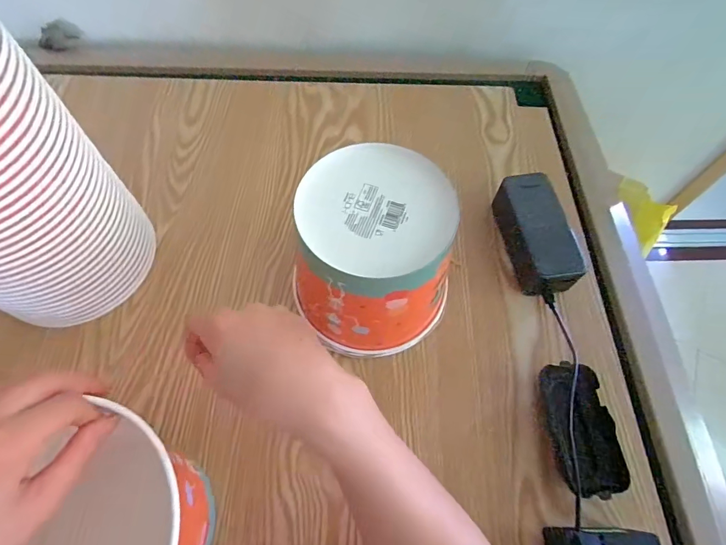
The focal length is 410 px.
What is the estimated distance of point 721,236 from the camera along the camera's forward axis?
64.38 inches

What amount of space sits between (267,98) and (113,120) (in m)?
0.20

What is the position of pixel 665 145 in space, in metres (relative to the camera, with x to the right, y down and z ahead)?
(0.757, -0.317, 1.019)

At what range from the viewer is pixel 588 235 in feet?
1.60

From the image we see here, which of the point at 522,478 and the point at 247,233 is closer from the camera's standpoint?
the point at 522,478

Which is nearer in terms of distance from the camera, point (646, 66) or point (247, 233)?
point (247, 233)

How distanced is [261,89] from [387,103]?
0.18 metres

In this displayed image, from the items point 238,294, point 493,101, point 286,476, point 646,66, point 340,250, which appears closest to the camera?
point 340,250

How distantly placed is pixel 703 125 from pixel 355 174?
1.03 meters

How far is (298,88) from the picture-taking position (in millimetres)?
579

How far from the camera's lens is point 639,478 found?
360 millimetres

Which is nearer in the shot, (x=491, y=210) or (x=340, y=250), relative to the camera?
(x=340, y=250)

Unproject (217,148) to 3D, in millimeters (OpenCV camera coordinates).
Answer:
(-188, -159, 524)

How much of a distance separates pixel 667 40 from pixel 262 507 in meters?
1.42

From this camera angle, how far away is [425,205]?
12.92 inches

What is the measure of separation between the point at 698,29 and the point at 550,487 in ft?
4.10

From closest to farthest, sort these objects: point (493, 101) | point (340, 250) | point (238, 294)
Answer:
point (340, 250) < point (238, 294) < point (493, 101)

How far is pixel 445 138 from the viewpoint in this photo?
54.6cm

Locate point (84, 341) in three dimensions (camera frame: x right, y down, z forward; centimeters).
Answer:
(-27.7, 6.9, 40.6)

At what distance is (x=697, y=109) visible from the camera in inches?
38.14

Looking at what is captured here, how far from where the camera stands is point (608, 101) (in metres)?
1.20

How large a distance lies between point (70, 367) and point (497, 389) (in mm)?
416

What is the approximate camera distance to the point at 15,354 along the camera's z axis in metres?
0.40
